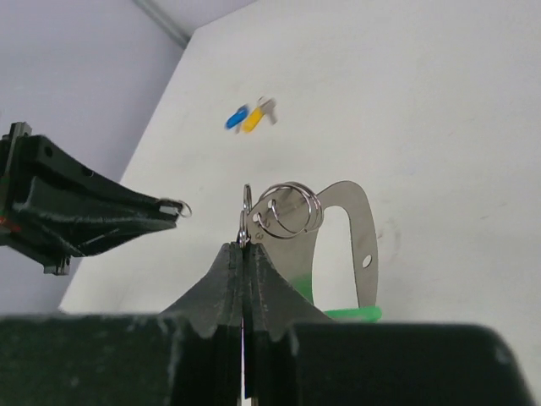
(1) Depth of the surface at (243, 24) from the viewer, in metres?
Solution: 0.746
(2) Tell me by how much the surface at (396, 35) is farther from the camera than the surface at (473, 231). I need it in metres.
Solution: 0.155
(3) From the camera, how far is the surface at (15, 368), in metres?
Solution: 0.028
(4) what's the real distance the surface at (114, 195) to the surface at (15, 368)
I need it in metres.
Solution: 0.260
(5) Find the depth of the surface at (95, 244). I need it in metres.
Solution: 0.278
